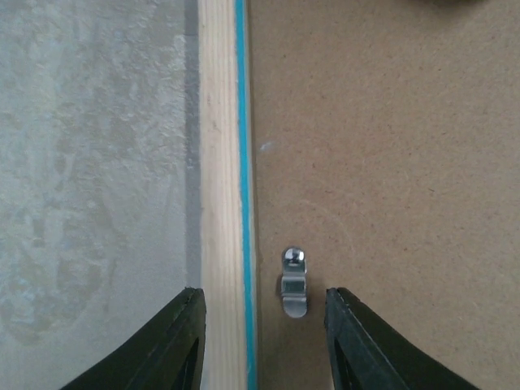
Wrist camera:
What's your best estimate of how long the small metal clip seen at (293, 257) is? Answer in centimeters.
2 cm

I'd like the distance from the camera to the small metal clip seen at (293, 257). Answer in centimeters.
11 cm

